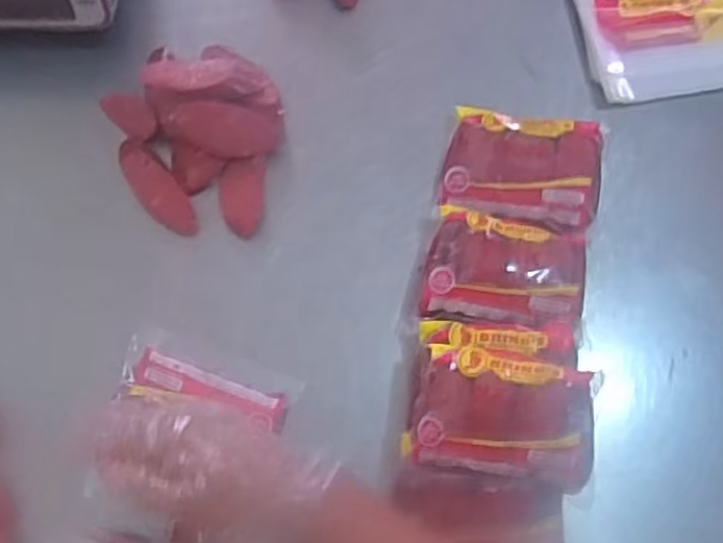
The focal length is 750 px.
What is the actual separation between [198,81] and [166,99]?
34mm

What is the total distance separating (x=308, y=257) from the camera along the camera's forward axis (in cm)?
67.3

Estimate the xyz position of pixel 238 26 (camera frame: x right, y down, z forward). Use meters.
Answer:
(-0.120, -0.236, 0.742)

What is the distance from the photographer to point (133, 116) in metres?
0.69

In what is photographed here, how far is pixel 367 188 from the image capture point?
0.70 m

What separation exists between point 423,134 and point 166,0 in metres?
0.29

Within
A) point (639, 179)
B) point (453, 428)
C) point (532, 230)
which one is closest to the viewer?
point (453, 428)

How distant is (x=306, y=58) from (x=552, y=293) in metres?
0.33

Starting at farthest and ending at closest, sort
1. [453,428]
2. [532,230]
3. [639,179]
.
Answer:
1. [639,179]
2. [532,230]
3. [453,428]

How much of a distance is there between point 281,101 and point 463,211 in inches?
7.66

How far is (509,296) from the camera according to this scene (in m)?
0.62

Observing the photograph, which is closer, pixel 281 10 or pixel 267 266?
pixel 267 266

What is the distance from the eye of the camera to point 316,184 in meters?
0.70

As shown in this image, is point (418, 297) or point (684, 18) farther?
point (684, 18)

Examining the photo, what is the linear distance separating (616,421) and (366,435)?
234 millimetres

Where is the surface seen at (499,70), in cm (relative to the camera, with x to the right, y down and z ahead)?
(12.9, -18.8, 73.0)

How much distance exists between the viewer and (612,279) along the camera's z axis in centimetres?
68.6

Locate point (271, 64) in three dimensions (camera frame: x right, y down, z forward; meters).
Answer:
(-0.087, -0.197, 0.732)

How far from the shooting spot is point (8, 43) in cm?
71.8

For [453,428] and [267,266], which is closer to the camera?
[453,428]

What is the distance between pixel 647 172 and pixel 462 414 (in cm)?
30.9

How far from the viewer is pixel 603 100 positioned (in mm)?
716

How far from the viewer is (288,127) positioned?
2.340ft
